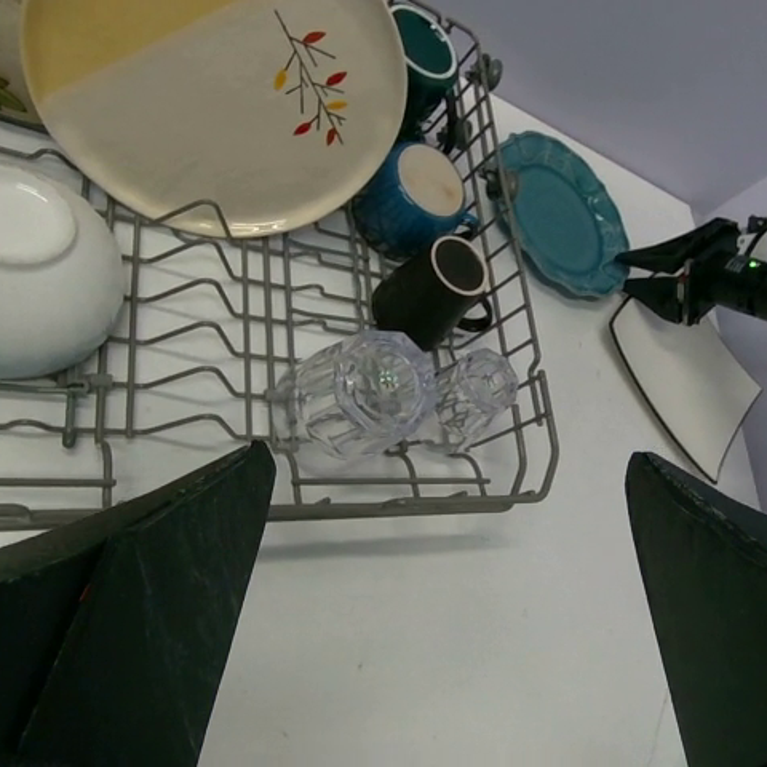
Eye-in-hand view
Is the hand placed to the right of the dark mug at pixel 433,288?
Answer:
Yes.
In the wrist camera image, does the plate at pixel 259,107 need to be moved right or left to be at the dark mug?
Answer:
right
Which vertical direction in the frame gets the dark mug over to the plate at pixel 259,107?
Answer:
up
